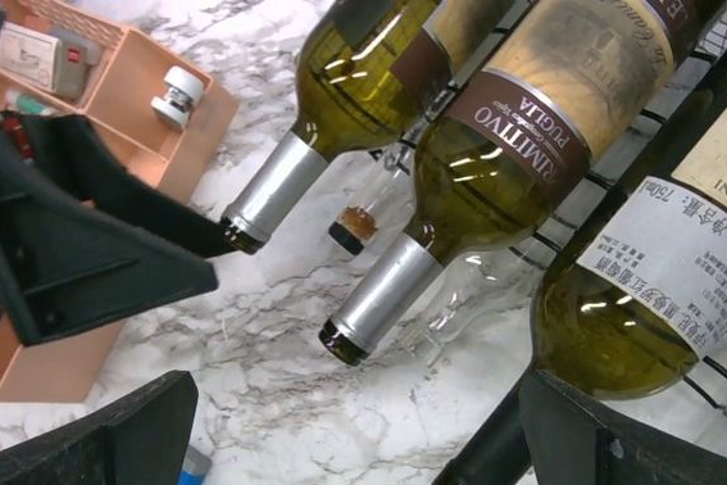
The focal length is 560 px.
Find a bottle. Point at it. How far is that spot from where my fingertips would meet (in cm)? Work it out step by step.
Where the fingertips would meet: at (359, 382), depth ≈ 14.9 cm
Bottle: at (377, 64), depth ≈ 28.1 cm
Forward = object depth - fingertip depth = 28.1 - 14.9 = 13.2 cm
Right of the fingertips ≈ 0.5 cm
Down from the fingertips ≈ -14.4 cm
Distance = √(forward² + right² + down²) = √(13.2² + 0.5² + (-14.4)²) = 19.5 cm
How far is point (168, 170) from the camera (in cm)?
48.9
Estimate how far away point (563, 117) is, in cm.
23.8
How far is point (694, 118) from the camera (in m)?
0.223
